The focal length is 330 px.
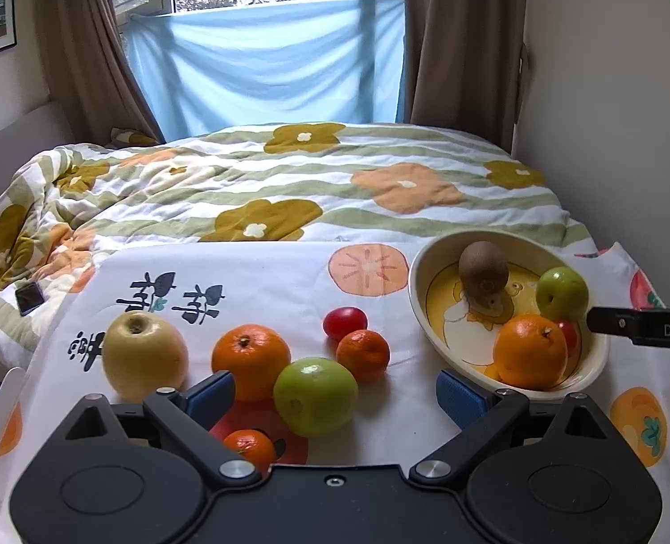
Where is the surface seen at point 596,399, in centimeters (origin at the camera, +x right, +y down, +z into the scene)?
(23.3, 10.7, 21.0)

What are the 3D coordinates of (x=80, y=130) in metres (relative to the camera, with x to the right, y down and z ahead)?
(-1.306, -0.765, 1.223)

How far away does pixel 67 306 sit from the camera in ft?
0.976

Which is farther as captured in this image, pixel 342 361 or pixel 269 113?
pixel 269 113

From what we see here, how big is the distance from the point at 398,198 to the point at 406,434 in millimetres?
676

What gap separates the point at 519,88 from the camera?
3.637 ft

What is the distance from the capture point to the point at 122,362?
19.9 cm

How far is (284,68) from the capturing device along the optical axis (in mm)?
1325

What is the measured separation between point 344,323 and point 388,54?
1491mm

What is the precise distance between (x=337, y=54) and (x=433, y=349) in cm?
148.4

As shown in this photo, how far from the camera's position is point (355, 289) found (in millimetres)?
318

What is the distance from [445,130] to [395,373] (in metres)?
1.242

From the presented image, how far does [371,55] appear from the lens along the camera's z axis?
1293 mm

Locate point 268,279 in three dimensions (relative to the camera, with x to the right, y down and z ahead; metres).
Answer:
(-0.067, 0.007, 0.331)

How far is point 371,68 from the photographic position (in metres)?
1.340

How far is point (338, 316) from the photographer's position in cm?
26.6

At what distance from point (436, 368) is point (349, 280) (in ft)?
0.404

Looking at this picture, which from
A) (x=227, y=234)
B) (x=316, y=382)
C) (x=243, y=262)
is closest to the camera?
(x=316, y=382)

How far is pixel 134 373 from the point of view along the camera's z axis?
20.0 cm

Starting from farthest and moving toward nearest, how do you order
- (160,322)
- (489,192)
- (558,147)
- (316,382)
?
(558,147)
(489,192)
(160,322)
(316,382)

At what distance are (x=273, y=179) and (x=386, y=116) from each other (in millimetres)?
888

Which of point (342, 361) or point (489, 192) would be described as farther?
point (489, 192)

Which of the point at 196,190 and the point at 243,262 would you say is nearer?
the point at 243,262
